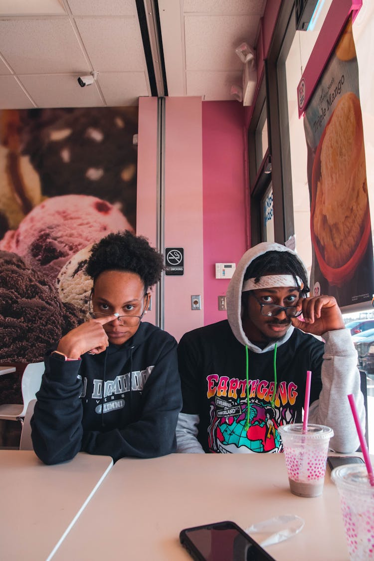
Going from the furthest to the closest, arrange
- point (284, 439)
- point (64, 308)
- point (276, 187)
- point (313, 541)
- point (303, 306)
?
1. point (64, 308)
2. point (276, 187)
3. point (303, 306)
4. point (284, 439)
5. point (313, 541)

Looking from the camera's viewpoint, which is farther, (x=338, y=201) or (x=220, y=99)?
(x=220, y=99)

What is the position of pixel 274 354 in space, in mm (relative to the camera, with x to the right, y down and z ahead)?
(310, 265, 1369)

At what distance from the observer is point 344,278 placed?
4.45ft

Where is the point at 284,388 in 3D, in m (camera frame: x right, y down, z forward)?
(0.34, 0.37, 1.31)

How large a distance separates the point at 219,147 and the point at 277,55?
1.11 m

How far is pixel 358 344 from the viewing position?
1415mm

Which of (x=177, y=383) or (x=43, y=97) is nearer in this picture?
(x=177, y=383)

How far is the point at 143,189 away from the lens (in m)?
3.62

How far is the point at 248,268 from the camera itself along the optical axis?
1.37 m

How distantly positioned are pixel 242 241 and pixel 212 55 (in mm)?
1568

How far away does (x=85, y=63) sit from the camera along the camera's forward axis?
3260 mm

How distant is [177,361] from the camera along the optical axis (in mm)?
1343

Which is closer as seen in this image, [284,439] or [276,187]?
[284,439]

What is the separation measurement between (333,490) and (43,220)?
3557mm

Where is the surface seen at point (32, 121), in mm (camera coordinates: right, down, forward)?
(-1560, -1603, 3883)

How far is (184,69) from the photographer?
3318mm

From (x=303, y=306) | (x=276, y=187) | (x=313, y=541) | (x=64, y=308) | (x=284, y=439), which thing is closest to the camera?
(x=313, y=541)

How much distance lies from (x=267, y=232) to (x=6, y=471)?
2.85 m

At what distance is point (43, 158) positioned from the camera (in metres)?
3.82

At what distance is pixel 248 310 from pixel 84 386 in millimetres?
613

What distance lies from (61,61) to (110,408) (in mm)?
3119

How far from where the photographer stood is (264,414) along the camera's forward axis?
129cm
